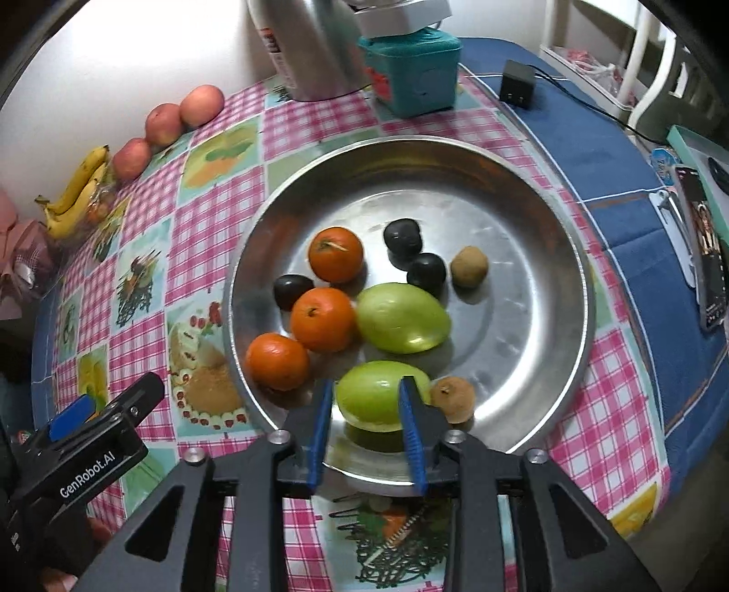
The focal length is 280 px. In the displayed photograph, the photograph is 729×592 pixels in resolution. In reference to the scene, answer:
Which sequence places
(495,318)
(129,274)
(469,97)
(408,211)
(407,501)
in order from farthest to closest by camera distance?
(129,274) → (469,97) → (408,211) → (495,318) → (407,501)

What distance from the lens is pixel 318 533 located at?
13.4 cm

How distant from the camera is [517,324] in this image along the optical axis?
156mm

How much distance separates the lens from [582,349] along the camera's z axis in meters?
0.116

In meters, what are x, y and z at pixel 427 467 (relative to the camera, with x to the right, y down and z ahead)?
(0.018, 0.043, 0.069)

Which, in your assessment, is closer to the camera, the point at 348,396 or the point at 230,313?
the point at 348,396

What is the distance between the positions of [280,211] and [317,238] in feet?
0.147

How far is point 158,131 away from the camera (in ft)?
0.914

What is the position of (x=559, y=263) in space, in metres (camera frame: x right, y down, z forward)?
(0.124, -0.031, 0.142)

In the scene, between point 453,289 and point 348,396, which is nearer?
point 348,396

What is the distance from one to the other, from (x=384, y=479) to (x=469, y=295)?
120 mm

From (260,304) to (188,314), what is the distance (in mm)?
86

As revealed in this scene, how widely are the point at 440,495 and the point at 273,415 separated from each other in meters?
0.106

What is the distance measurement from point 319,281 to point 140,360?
0.202 meters

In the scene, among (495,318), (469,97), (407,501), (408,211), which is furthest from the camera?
(469,97)

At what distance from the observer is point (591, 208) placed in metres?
0.166

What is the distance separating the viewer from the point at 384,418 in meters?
0.129

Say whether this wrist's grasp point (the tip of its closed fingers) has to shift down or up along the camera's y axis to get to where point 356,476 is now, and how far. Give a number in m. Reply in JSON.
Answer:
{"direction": "down", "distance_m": 0.045}

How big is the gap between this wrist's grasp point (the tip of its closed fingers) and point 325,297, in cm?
5.6

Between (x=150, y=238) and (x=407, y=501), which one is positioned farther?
(x=150, y=238)

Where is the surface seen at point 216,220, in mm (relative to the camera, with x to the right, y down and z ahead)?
(-141, -88, 230)

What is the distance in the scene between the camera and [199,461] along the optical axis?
6.0 centimetres

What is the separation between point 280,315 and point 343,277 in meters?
0.053

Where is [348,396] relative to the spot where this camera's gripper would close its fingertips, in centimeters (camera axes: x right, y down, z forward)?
(-0.8, 0.5, 0.6)

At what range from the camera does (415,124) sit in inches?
8.68

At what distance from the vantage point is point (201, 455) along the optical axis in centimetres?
6.3

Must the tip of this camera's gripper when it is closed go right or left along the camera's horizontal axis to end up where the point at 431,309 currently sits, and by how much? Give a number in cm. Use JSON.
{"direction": "right", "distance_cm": 3.4}
